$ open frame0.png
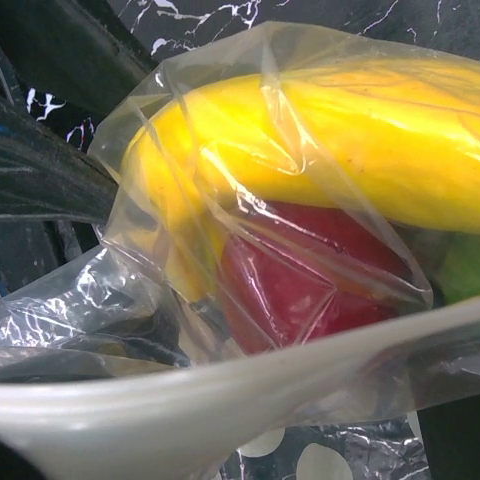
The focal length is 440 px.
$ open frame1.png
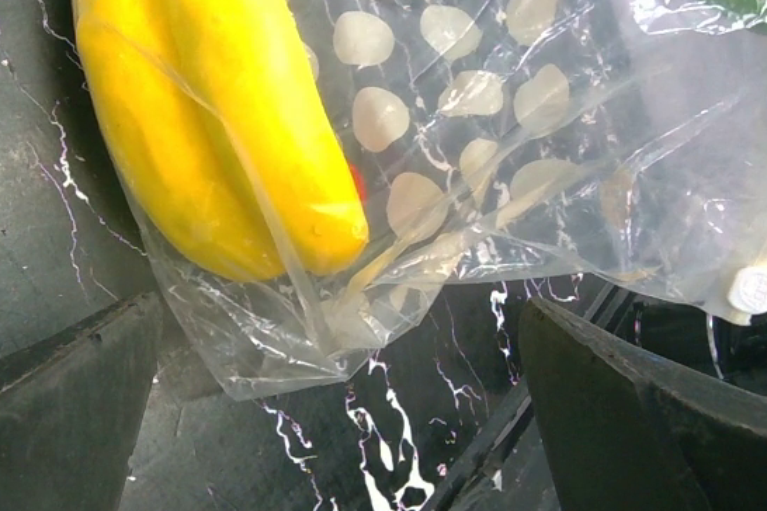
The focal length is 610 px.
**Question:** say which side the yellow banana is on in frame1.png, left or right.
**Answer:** left

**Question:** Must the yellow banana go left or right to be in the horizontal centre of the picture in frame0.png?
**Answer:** left

